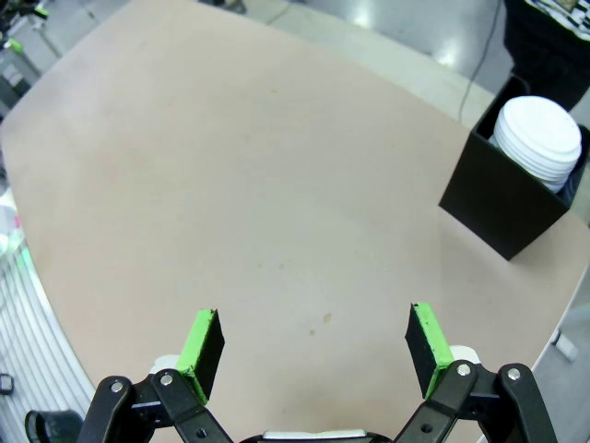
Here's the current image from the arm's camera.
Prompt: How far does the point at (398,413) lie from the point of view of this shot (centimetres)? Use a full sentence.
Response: Measured from the camera, the point at (398,413) is 29.7 centimetres away.

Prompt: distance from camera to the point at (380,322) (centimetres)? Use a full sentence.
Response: The z-distance from the camera to the point at (380,322) is 33.7 centimetres.

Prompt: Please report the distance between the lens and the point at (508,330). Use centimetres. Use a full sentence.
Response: The point at (508,330) appears at a camera distance of 30.6 centimetres.

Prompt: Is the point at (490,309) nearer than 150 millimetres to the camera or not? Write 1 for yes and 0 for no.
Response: 0

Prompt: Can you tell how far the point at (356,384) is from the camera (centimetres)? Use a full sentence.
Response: From the viewpoint of this photo, the point at (356,384) is 31.7 centimetres away.

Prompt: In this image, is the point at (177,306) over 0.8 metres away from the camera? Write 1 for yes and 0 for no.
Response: 0

